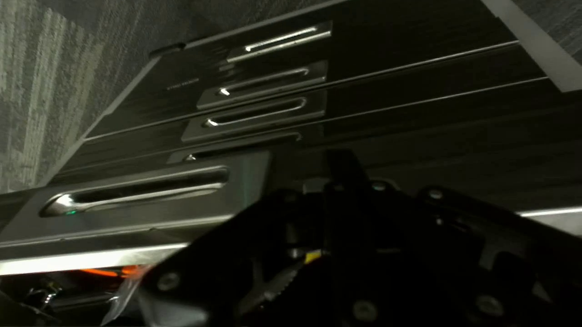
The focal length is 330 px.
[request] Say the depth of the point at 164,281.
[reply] Close to 3.3 inches.
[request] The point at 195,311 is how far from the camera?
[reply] Looks like 3.0 inches.
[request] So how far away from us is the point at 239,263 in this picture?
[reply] Depth: 3.5 inches.
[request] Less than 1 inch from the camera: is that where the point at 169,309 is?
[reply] No.
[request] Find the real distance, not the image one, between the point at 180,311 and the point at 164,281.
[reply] Straight line: 0.4 inches.
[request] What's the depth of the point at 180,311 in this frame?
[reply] Depth: 3.0 inches.
